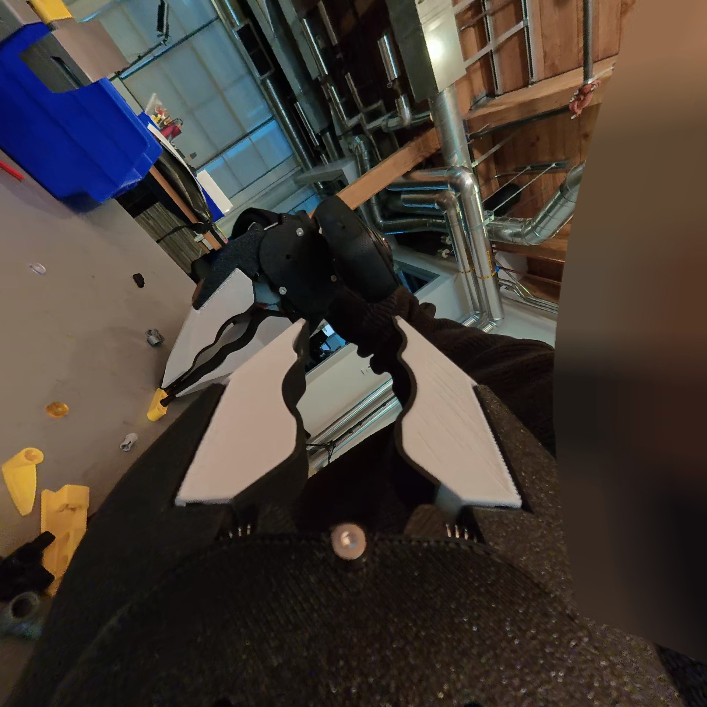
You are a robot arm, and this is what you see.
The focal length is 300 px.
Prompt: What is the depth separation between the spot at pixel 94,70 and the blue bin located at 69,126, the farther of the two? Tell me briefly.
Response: Something like 0.07 metres.

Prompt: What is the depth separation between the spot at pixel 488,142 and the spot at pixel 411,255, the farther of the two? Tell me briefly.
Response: Something like 1.21 metres.

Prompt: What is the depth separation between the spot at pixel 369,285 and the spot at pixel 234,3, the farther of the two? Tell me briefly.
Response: Something like 3.88 metres.

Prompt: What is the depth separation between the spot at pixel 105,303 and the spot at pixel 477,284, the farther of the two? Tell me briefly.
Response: Something like 2.85 metres.

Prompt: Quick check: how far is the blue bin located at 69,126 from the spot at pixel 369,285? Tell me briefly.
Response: Just about 0.32 metres.

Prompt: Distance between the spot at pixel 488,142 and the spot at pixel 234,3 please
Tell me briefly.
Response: Just about 4.17 metres.

